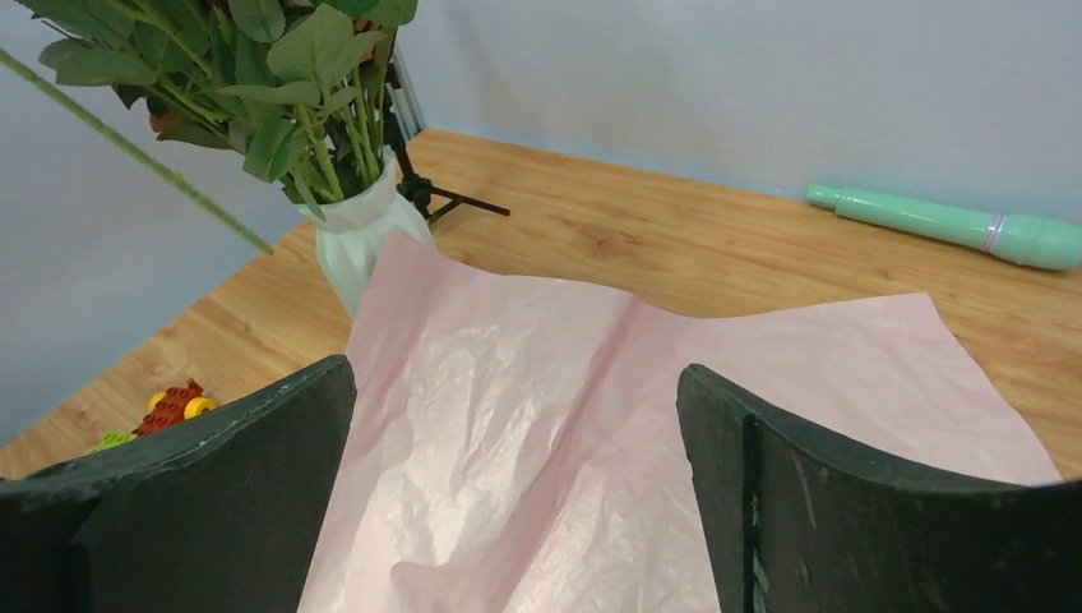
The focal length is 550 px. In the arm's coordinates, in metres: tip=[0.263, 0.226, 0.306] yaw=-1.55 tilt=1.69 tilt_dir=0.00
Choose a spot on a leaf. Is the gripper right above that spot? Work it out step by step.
Leaf: at (92, 67)
Going straight down, the gripper lands: below the picture
Error right in the picture ≈ -0.194 m
Error up in the picture ≈ 0.161 m
Picture right, in the arm's axes = (cos(yaw), sin(yaw)) = (cos(-1.55), sin(-1.55)) = (0.021, -1.000)
Picture up, in the arm's axes = (-sin(yaw), cos(yaw)) = (1.000, 0.021)
Move = error right · picture right + error up · picture up = -0.194 · (0.021, -1.000) + 0.161 · (1.000, 0.021) = (0.157, 0.197) m
New position = tip + move = (0.263, 0.226) + (0.157, 0.197) = (0.420, 0.423) m
Distance to move = √(0.157² + 0.197²) = 0.252 m
Lined up (within 0.02 m)? 0.252 ≥ 0.02, so no
